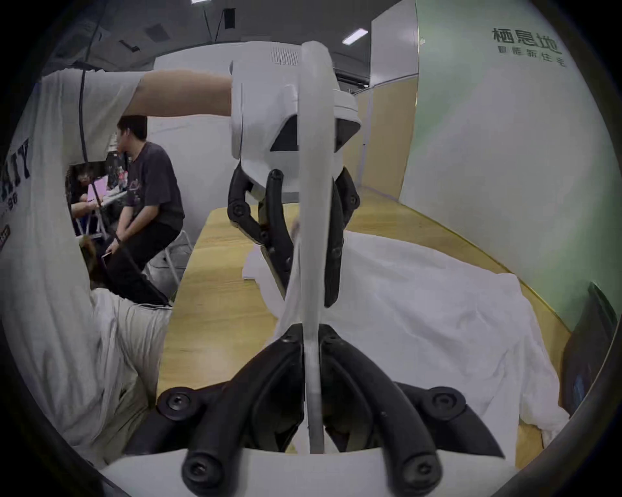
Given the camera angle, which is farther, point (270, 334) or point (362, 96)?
point (362, 96)

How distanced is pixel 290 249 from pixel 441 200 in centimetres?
69.2

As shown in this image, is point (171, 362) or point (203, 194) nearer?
point (171, 362)

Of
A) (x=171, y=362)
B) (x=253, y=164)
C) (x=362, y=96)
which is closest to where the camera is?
(x=253, y=164)

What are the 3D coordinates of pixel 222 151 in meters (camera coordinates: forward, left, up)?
(1.273, 0.732, 0.805)

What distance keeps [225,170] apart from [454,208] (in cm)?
159.4

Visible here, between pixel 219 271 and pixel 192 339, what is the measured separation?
5.09 inches

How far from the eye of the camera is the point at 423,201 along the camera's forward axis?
65.1 centimetres

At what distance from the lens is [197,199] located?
1.406m

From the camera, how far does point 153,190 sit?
2.553ft

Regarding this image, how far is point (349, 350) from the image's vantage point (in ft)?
0.246

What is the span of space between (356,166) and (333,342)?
1.222 metres

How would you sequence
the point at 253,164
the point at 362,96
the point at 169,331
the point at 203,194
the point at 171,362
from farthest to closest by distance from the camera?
the point at 203,194 → the point at 362,96 → the point at 169,331 → the point at 171,362 → the point at 253,164

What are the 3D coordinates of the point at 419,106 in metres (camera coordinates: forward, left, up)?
(0.550, -0.470, 0.620)

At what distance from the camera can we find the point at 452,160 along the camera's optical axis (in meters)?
0.483

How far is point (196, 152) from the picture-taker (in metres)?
1.193

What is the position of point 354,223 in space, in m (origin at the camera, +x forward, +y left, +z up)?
(0.508, -0.122, 0.073)

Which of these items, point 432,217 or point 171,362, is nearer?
point 171,362

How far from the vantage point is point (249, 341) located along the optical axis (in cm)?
17.8

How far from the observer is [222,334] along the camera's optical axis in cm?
17.9

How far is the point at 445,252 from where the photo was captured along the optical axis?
0.400 m

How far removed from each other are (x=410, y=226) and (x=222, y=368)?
596 millimetres

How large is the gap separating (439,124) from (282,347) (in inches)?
33.16
